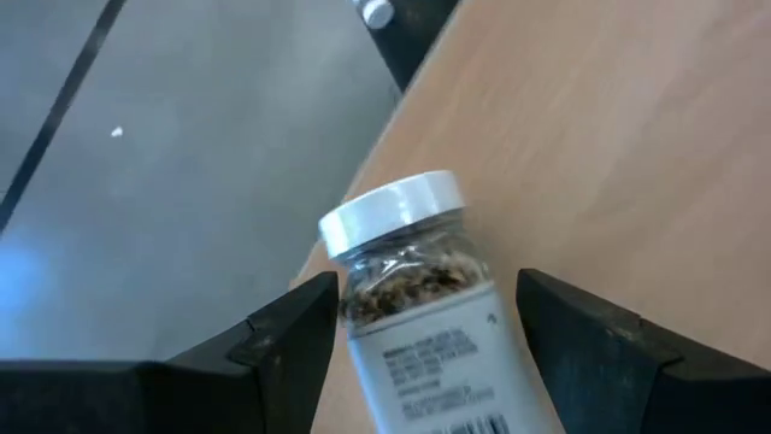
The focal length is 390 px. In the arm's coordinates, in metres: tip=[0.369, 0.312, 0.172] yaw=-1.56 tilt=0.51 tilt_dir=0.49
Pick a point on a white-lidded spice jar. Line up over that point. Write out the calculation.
White-lidded spice jar: pixel (415, 295)
Going straight down, the gripper lands at: (424, 288)
Error right in the image ≈ 0.002 m
Error up in the image ≈ 0.000 m
Image right, in the arm's axes = (cos(yaw), sin(yaw)) = (cos(-1.56), sin(-1.56)) = (0.011, -1.000)
Image up, in the arm's axes = (-sin(yaw), cos(yaw)) = (1.000, 0.011)
Move = error right * image right + error up * image up = 0.002 * (0.011, -1.000) + 0.000 * (1.000, 0.011) = (0.000, -0.002) m
Goal = tip + move = (0.369, 0.312) + (0.000, -0.002) = (0.369, 0.310) m
Distance to move = sqrt(0.000^2 + (-0.002)^2) = 0.002 m
Lined up before moving (within 0.02 m)? 0.002 < 0.02, so yes
